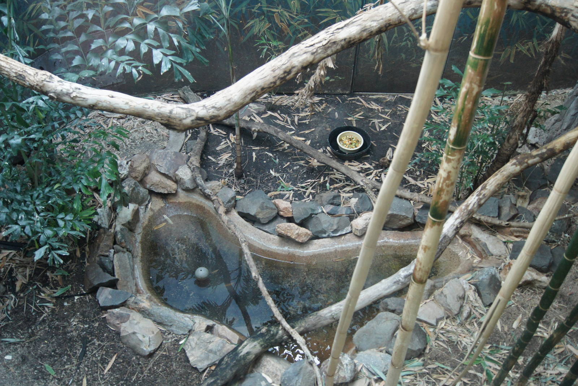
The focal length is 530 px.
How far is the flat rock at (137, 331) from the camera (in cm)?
240.0
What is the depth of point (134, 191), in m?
3.086
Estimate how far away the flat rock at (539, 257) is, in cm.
271.5
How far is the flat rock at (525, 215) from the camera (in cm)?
291.7
